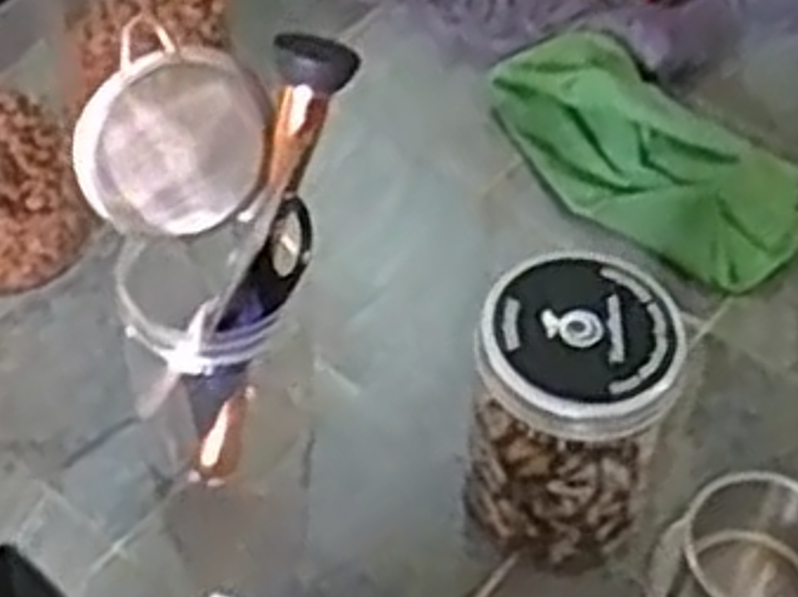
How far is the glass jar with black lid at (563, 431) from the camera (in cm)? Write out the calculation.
Opposite edges: (577, 251), (577, 571)
Real size ~ 14.8 cm
Apparent size = 571 - 251 = 320 px
Focal length ~ 1530 px
Distance from the camera = focal length * real size / apparent size = 1530 * 14.8 / 320 = 70.8 cm
